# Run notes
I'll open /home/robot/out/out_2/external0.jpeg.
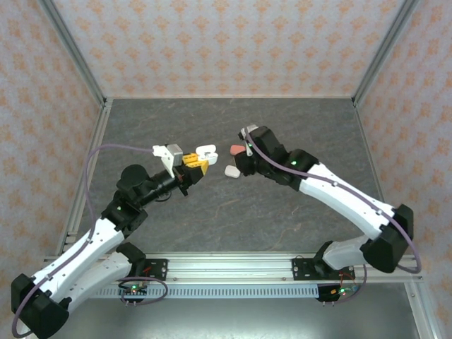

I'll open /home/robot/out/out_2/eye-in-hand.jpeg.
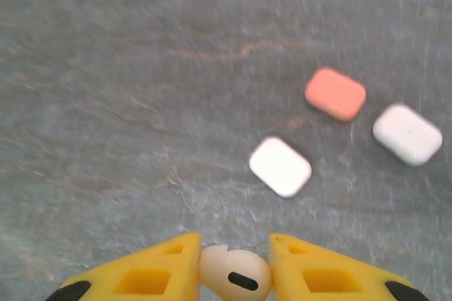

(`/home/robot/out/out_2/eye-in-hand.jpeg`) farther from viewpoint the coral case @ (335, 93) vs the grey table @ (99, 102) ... the grey table
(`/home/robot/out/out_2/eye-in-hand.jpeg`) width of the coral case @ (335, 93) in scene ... 2.4 in
